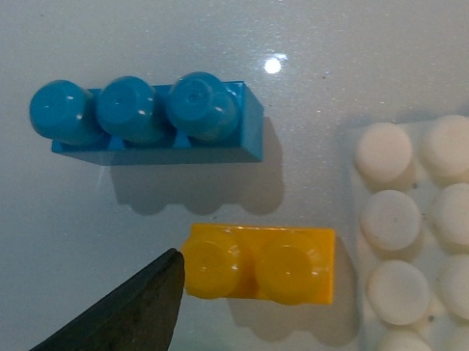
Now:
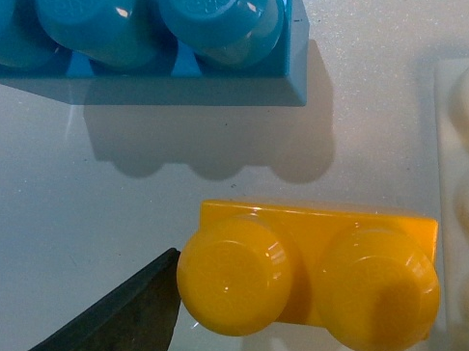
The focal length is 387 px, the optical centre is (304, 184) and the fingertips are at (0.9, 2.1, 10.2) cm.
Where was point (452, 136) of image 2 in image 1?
[356, 178]
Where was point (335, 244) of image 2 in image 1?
[269, 244]
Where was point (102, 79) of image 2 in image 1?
[129, 150]
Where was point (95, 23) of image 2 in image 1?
[130, 122]
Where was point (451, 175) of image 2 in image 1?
[357, 204]
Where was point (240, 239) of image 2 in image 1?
[213, 240]
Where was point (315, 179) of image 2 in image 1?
[271, 211]
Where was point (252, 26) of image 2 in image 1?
[220, 119]
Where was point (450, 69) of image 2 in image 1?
[352, 135]
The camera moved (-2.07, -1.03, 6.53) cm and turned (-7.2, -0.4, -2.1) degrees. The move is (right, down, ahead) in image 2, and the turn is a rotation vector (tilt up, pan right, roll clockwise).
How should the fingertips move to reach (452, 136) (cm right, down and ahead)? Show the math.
Same point in image 1: (356, 178)
Lens distortion: small
Without the rotation = (356, 178) rotated by (7.2, 0.4, 2.1) degrees = (360, 131)
Shift in x = 360 − 452 = -92 px
Pixels from centre = 360 − 304 = 56 px
Depth = (focal length × move right − pixels from centre × move ahead) / shift = (387 × (-2.07) − 56 × 6.53) / (-92) = (-801.09 − 365.68) / (-92) = -1166.77 / (-92) = 12.7 cm
Right of the camera = (x − centre x) × depth / focal length = (452 − 304) × 12.7 / 387 = 4.9 cm
Down from the camera = (y − centre y) × depth / focal length = (136 − 184) × 12.7 / 387 = -1.6 cm
Offset = (right, down, depth) − fingertips = (4.9, -1.6, 12.7) − (0.9, 2.1, 10.2) = (4.0, -3.7, 2.5) cm
Would the fingertips close on that exact spot? no
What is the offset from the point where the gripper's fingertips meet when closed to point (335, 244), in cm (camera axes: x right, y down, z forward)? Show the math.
Same point in image 1: (269, 244)
Lens distortion: small
Without the rotation = (269, 244) rotated by (7.2, 0.4, 2.1) degrees = (271, 194)
Shift in x = 271 − 335 = -64 px
Pixels from centre = 271 − 304 = -33 px
Depth = (focal length × move right − pixels from centre × move ahead) / shift = (387 × (-2.07) − (-33) × 6.53) / (-64) = (-801.09 − (-215.49)) / (-64) = -585.6 / (-64) = 9.2 cm
Right of the camera = (x − centre x) × depth / focal length = (335 − 304) × 9.2 / 387 = 0.7 cm
Down from the camera = (y − centre y) × depth / focal length = (244 − 184) × 9.2 / 387 = 1.4 cm
Offset = (right, down, depth) − fingertips = (0.7, 1.4, 9.2) − (0.9, 2.1, 10.2) = (-0.2, -0.7, -1.0) cm
Would the fingertips close on that exact spot? maybe
